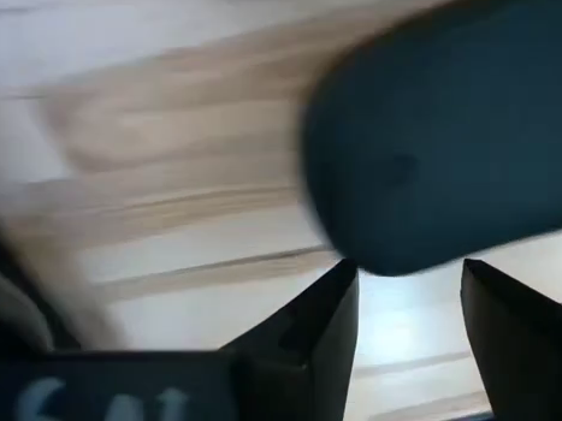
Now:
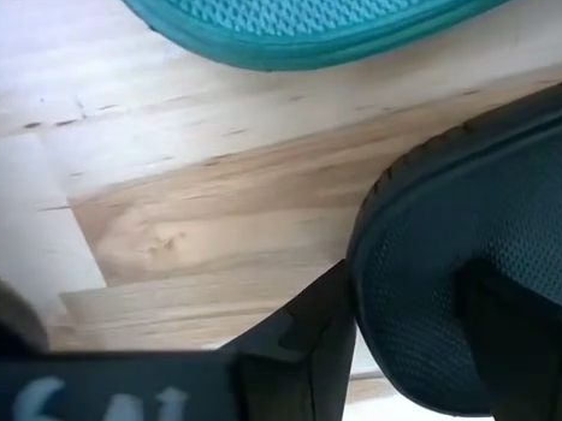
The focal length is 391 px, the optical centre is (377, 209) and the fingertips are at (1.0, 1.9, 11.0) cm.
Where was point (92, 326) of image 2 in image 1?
[64, 213]
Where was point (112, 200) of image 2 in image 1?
[76, 90]
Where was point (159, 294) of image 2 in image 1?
[127, 182]
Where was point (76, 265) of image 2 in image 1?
[44, 155]
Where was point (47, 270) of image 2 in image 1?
[17, 160]
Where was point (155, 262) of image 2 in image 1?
[119, 152]
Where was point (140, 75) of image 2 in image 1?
out of view
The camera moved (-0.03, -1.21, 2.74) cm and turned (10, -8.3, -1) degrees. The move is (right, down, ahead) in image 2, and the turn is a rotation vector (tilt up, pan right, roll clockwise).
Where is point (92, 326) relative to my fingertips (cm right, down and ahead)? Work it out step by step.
Same point in image 1: (64, 213)
Lens distortion: small
Corrected for the turn = (64, 213) rotated by (-10, 8.3, 1) degrees = (143, 274)
Disparity in y = 274 - 326 = -52 px
Pixels from centre = 274 - 209 = 65 px
Depth = (focal length × move down - pixels from centre × move ahead) / disparity = (391 × (-1.21) - 65 × 2.74) / (-52) = (-473.11 - 178.1) / (-52) = -651.21 / (-52) = 12.5 cm
Right of the camera = (x - centre x) × depth / focal length = (92 - 377) × 12.5 / 391 = -9.1 cm
Down from the camera = (y - centre y) × depth / focal length = (326 - 209) × 12.5 / 391 = 3.7 cm
Offset = (right, down, depth) - fingertips = (-9.1, 3.7, 12.5) - (1.0, 1.9, 11.0) = (-10.1, 1.8, 1.5) cm
Between the fingers? no
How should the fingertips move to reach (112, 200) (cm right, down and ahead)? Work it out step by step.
Same point in image 1: (76, 90)
Lens distortion: small
Corrected for the turn = (76, 90) rotated by (-10, 8.3, 1) degrees = (167, 165)
Disparity in x = 167 - 112 = 55 px
Pixels from centre = 167 - 377 = -210 px
Depth = (focal length × move right - pixels from centre × move ahead) / disparity = (391 × (-0.03) - (-210) × 2.74) / 55 = (-11.73 - (-575.4)) / 55 = 563.67 / 55 = 10.2 cm
Right of the camera = (x - centre x) × depth / focal length = (112 - 377) × 10.2 / 391 = -6.9 cm
Down from the camera = (y - centre y) × depth / focal length = (200 - 209) × 10.2 / 391 = -0.2 cm
Offset = (right, down, depth) - fingertips = (-6.9, -0.2, 10.2) - (1.0, 1.9, 11.0) = (-7.9, -2.1, -0.8) cm
Between the fingers? no
